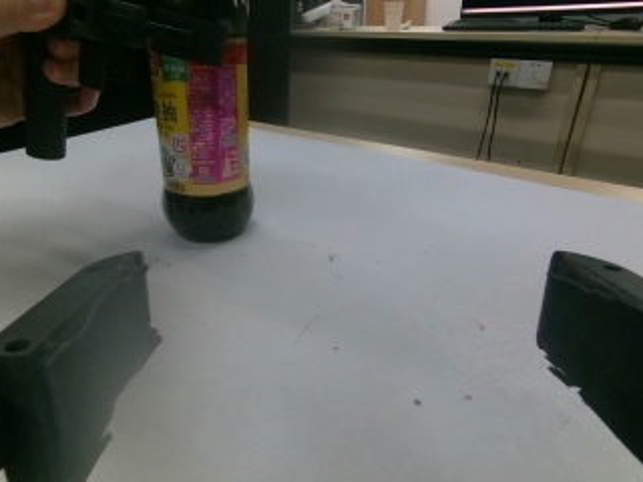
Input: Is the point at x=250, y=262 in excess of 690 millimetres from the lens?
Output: No
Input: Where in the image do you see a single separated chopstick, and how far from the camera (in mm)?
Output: I can't spot any single separated chopstick.
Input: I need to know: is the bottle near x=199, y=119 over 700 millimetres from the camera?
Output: No
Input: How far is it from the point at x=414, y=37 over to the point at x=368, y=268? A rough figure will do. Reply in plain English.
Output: The distance separating the point at x=414, y=37 and the point at x=368, y=268 is roughly 1017 millimetres.
